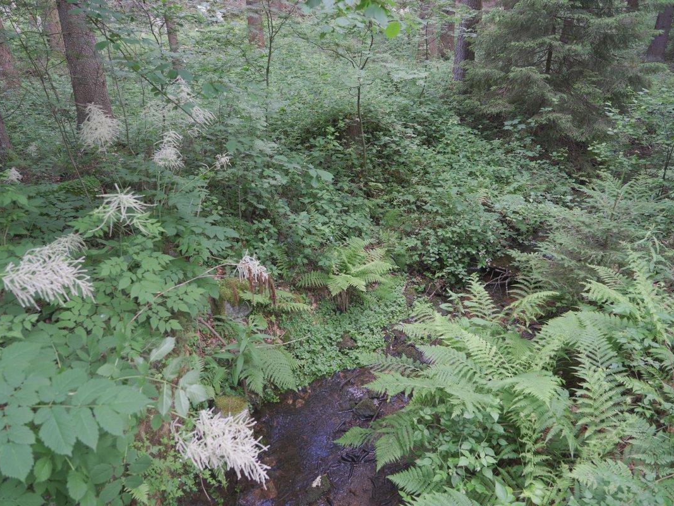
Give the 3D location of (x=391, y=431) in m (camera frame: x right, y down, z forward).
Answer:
(0.48, 1.57, 3.31)

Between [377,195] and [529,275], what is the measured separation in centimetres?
299

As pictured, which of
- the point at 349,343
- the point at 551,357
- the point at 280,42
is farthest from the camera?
the point at 280,42

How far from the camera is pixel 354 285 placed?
17.7ft

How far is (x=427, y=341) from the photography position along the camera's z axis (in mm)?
4734

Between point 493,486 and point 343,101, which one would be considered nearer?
point 493,486

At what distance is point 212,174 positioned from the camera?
13.3 ft

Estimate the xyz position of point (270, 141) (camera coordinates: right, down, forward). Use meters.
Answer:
(-0.95, -1.59, 5.38)

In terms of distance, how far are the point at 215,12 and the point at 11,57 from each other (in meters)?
6.32

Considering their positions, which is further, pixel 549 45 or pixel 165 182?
pixel 549 45

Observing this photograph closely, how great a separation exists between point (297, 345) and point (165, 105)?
324cm

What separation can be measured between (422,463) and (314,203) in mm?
4073

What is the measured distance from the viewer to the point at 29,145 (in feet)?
17.7

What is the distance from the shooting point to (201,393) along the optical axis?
78.6 inches

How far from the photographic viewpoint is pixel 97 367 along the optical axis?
215 cm

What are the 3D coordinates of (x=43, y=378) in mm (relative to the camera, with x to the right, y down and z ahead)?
(-1280, 547, 1636)

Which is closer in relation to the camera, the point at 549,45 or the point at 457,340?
the point at 457,340

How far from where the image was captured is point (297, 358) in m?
4.68

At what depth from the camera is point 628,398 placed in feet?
9.48

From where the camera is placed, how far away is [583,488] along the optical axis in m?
2.45

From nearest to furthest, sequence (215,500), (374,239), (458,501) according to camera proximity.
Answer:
1. (458,501)
2. (215,500)
3. (374,239)

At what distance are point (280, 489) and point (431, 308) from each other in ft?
10.2

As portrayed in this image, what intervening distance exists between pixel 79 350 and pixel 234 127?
3403 millimetres
